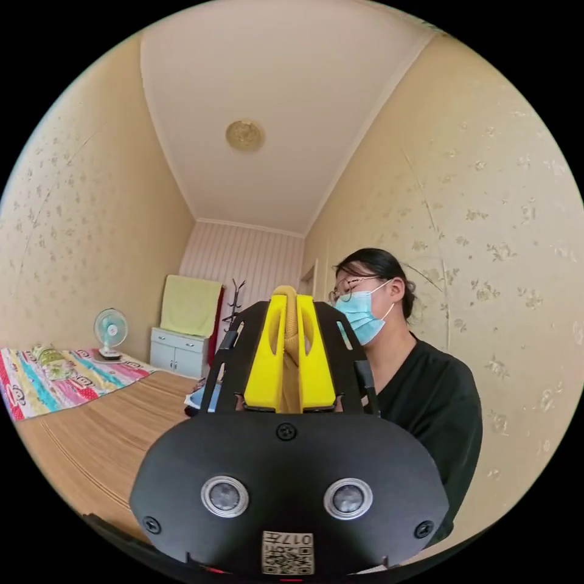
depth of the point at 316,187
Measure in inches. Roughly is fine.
82 inches

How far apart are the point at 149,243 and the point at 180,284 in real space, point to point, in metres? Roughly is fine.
0.81 metres

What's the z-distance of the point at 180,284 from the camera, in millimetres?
2325 millimetres

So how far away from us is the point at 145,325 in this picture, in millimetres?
1796 millimetres

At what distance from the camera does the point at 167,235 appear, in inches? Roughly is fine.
82 inches

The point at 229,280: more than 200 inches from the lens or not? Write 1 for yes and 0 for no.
0

